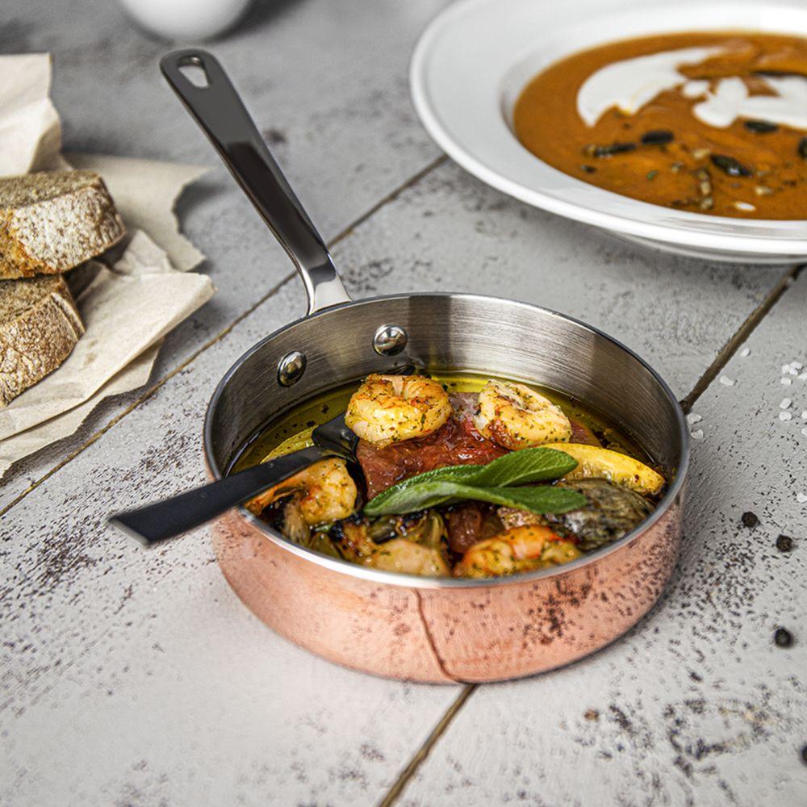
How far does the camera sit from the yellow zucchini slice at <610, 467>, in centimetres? About 45.5 cm.
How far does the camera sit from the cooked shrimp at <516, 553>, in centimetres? About 41.5 cm.
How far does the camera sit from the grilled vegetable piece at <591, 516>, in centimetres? About 42.9 cm.
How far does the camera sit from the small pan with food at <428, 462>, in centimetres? About 46.7 cm.
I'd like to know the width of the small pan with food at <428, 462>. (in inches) About 5.0 in.
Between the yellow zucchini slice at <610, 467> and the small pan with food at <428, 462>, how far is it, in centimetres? About 5.7 cm.
